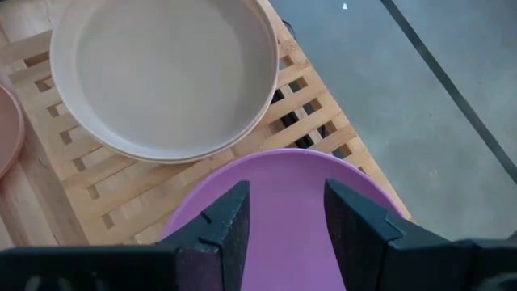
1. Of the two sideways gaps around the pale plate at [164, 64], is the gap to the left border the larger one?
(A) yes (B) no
B
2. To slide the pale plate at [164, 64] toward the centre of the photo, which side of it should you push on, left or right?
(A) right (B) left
B
